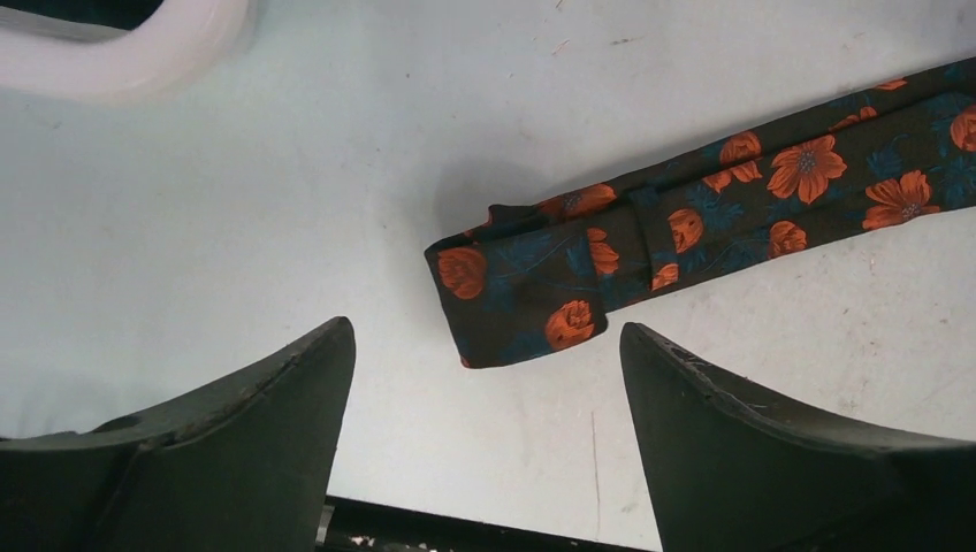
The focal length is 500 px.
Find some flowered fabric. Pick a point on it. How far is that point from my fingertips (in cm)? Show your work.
Where the fingertips would meet: pixel (483, 336), depth ≈ 14.9 cm
Flowered fabric: pixel (859, 166), depth ≈ 24.8 cm
Ahead = object depth - fingertip depth = 24.8 - 14.9 = 9.9 cm
Right of the fingertips ≈ 18.9 cm
Down from the fingertips ≈ -7.4 cm
Distance = sqrt(ahead^2 + right^2 + down^2) = sqrt(9.9^2 + 18.9^2 + (-7.4)^2) = 22.6 cm
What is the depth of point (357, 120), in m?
0.234
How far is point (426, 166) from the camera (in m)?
0.240
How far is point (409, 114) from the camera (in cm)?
23.6
